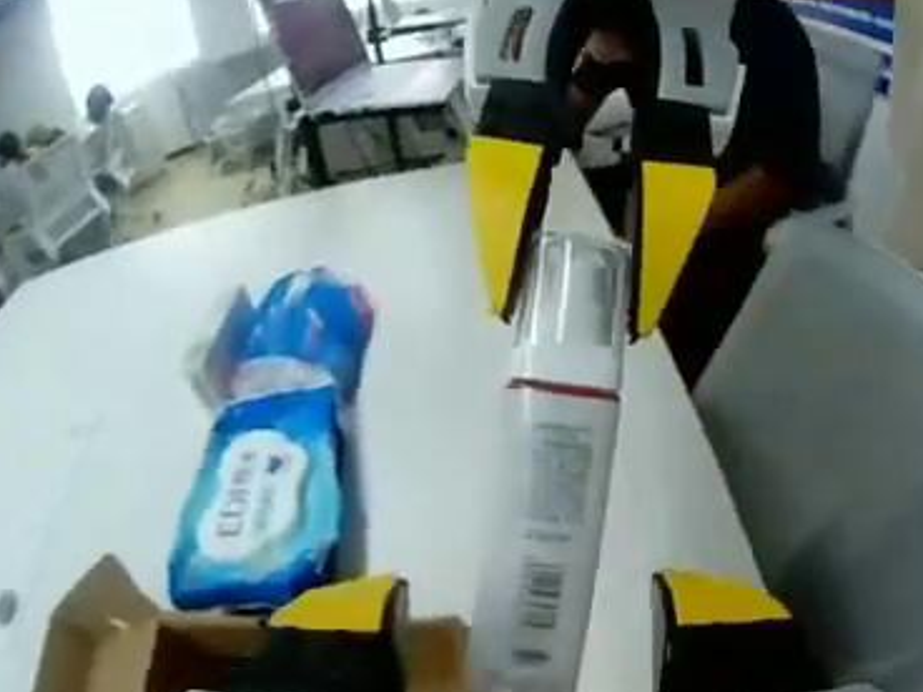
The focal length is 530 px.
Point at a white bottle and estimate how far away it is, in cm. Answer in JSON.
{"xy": [558, 429], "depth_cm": 11.7}
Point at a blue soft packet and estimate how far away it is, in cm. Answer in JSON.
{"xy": [264, 512], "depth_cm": 28.8}
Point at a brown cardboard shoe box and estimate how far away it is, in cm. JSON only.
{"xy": [186, 655], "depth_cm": 18.4}
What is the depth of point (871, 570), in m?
0.24
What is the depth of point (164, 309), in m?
0.56
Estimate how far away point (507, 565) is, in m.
0.11
